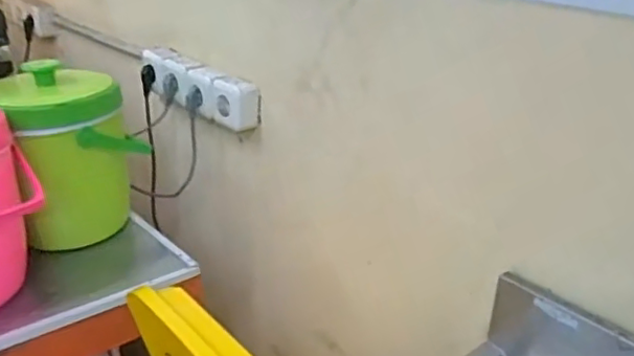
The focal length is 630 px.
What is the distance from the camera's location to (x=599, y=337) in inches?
27.62

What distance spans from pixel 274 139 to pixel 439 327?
0.417 m

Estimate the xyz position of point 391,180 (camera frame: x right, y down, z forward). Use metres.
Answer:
(0.108, 0.004, 0.913)

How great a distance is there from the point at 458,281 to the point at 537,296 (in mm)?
130

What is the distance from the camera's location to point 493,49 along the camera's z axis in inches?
29.31

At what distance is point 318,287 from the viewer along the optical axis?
3.610ft

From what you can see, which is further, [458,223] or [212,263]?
[212,263]

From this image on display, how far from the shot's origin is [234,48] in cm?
113.6

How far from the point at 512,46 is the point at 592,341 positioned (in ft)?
1.134

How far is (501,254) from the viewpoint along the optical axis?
809 millimetres

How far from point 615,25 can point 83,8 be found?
1269 millimetres

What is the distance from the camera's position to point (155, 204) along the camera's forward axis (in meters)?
1.355

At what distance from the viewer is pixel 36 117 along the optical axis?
900mm

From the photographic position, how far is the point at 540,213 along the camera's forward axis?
0.756m

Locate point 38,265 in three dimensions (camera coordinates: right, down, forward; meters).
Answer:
(-0.430, 0.135, 0.976)

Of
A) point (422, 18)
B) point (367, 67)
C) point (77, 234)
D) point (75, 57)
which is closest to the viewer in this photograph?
point (422, 18)

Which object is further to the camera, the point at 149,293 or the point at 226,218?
the point at 226,218

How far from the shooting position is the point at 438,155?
0.845 meters

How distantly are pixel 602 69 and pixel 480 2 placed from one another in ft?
0.533

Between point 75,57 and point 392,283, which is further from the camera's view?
point 75,57

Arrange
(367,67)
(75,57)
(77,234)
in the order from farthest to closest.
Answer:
(75,57) > (77,234) > (367,67)

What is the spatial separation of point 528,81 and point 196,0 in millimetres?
704

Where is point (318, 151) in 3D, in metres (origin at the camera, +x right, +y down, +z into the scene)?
(0.003, -0.043, 1.011)
